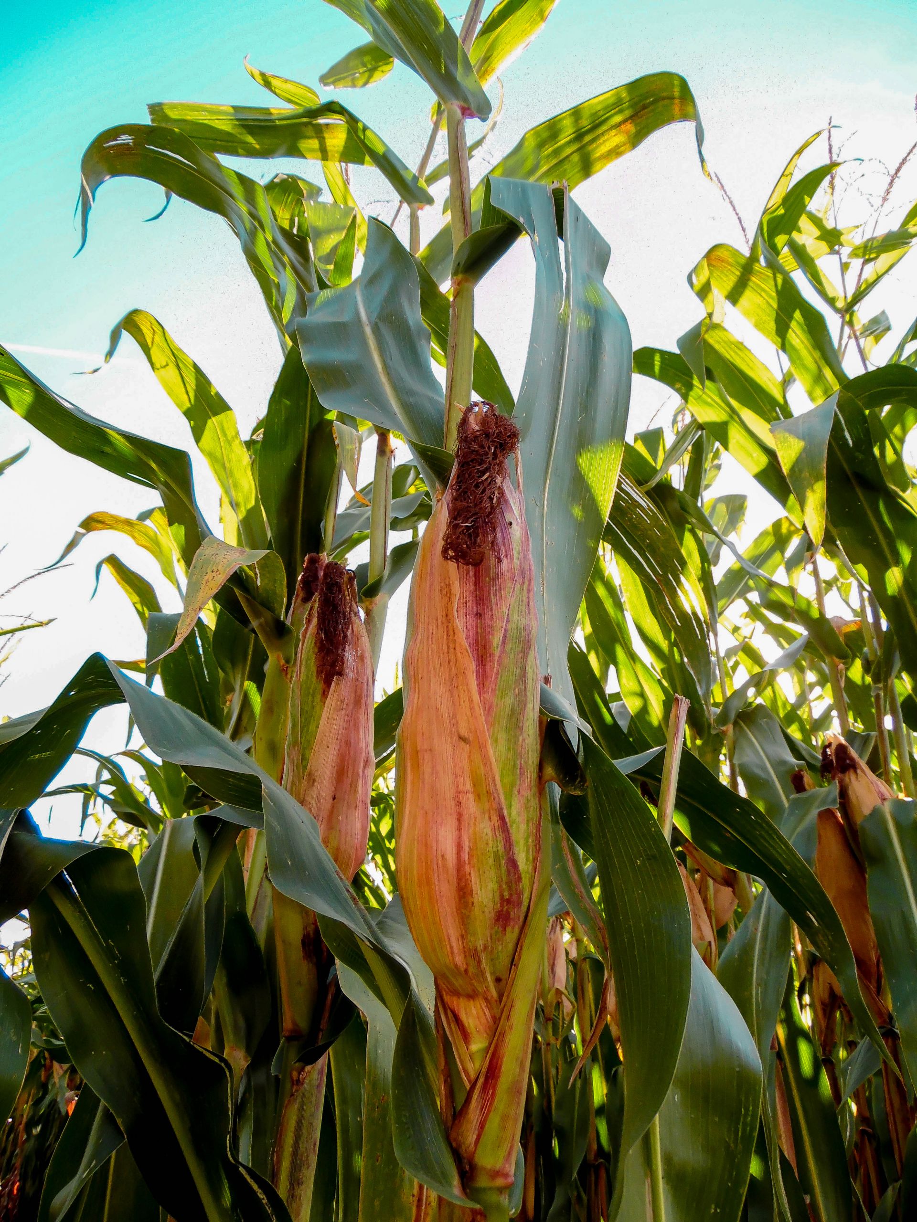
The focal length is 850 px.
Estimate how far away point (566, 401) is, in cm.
33.9
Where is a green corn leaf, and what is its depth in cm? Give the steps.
Pixel: (568, 409)
Endpoints: (568, 197), (568, 699)
Apparent size = 699 − 197 = 502 px
Physical size ≈ 20.0 cm
Distance = focal length × physical size ÷ apparent size = 850 × 20.0 ÷ 502 = 33.9 cm
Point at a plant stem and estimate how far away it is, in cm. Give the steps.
Pixel: (460, 285)
Endpoints: (450, 448), (457, 107)
Apparent size = √((457 − 450)² + (448 − 107)²) = 341 px
Physical size ≈ 15.0 cm
Distance = focal length × physical size ÷ apparent size = 850 × 15.0 ÷ 341 = 37.4 cm
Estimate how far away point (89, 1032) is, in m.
0.312
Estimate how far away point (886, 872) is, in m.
0.431
